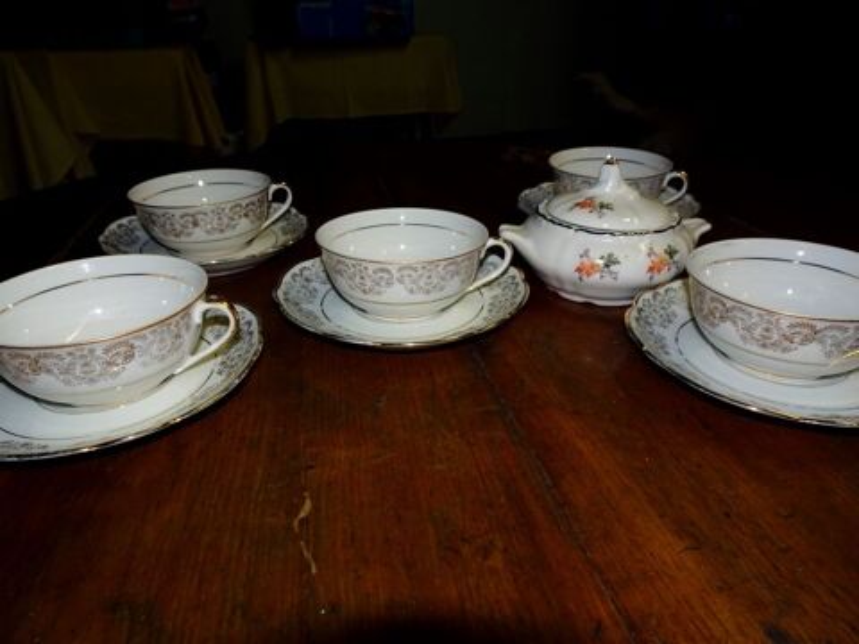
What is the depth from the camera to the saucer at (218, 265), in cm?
45.2
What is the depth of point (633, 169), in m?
0.468
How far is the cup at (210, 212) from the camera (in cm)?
44.3
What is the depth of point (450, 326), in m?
0.353
